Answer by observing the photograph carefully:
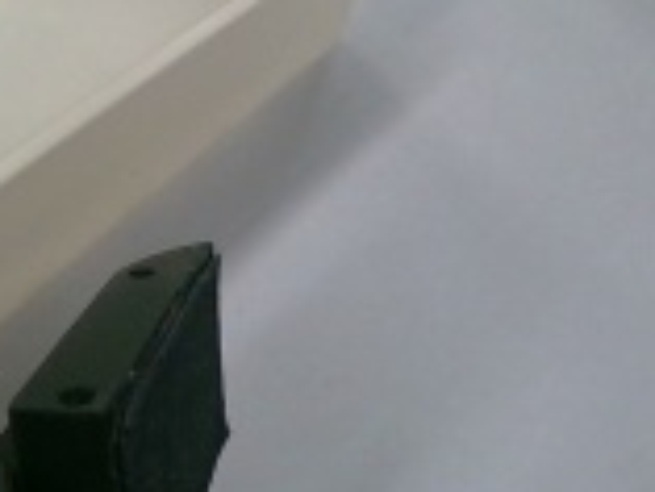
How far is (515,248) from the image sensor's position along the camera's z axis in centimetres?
20.5

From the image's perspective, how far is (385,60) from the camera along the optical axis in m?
0.23

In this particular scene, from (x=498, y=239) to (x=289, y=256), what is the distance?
4.9cm

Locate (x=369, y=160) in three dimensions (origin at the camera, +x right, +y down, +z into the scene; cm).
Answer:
(1.0, -1.9, 21.0)

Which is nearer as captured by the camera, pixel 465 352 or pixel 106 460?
pixel 106 460

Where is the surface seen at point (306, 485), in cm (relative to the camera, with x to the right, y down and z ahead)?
(-0.4, 4.5, 16.6)

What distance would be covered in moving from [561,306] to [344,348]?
0.05 metres

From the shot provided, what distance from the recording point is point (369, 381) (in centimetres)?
18.0

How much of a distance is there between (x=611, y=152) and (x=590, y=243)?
0.098 ft

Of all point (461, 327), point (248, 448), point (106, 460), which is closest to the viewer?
point (106, 460)

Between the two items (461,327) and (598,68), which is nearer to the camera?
(461,327)

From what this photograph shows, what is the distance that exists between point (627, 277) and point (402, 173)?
0.06 m

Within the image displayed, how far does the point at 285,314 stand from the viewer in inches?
7.27

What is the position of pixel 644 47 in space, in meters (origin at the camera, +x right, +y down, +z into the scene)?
(0.088, -0.055, 0.250)

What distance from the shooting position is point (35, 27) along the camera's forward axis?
0.21 m

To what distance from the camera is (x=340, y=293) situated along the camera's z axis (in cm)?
19.0

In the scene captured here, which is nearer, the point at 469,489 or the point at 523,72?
the point at 469,489

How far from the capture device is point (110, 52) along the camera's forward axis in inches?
8.40

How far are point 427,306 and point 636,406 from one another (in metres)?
0.05

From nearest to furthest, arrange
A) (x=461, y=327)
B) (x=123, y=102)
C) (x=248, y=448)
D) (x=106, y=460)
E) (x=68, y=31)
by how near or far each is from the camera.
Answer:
(x=106, y=460), (x=123, y=102), (x=248, y=448), (x=461, y=327), (x=68, y=31)

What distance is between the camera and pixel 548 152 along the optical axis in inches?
8.74

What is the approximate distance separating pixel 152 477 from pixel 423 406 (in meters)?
0.10

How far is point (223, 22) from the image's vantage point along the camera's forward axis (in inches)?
6.06
